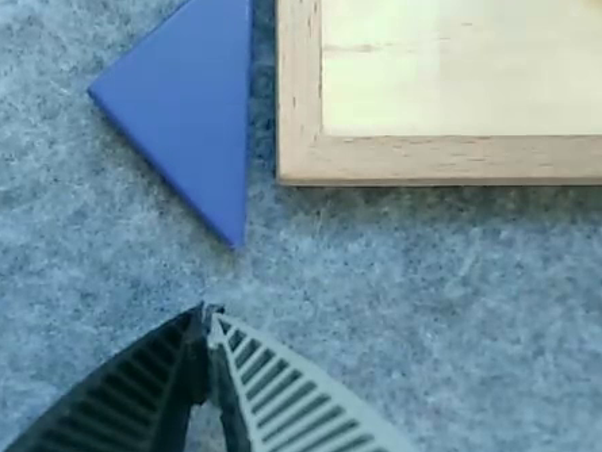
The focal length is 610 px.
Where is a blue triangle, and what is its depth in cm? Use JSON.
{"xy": [188, 131], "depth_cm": 12.6}
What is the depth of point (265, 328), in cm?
13.3
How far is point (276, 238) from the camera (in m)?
0.14
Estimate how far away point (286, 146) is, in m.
0.13
